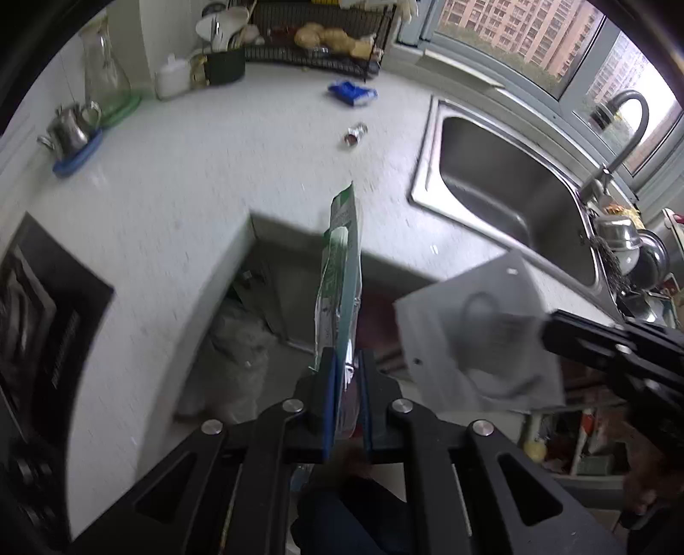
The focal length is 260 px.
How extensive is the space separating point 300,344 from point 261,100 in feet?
2.402

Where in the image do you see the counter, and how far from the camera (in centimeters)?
(193, 179), 25.0 centimeters

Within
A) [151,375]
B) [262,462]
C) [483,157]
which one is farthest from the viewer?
[483,157]

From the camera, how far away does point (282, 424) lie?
6.9 centimetres

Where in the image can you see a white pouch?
(475,337)

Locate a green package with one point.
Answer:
[342,273]

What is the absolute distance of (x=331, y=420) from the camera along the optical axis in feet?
0.253

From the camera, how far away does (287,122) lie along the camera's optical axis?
1.027 feet

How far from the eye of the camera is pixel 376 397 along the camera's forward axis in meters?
0.084

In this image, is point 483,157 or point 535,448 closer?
point 483,157

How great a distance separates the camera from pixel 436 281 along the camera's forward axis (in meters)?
0.243

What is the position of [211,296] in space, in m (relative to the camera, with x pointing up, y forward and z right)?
(-0.010, 0.223, -0.124)

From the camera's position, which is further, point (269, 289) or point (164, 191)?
point (269, 289)

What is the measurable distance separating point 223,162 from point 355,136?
6.65 inches

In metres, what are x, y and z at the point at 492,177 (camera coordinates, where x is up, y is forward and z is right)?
(0.272, 0.532, 0.368)

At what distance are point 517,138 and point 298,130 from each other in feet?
1.774

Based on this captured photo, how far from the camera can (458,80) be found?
0.440 metres

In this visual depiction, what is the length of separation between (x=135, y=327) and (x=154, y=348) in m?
0.030

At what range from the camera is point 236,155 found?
27.3cm

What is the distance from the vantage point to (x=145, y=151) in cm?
26.2
